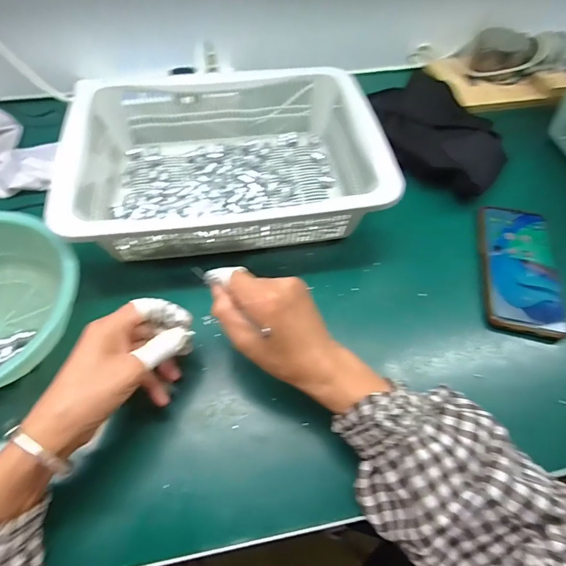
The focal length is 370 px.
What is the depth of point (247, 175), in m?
0.392
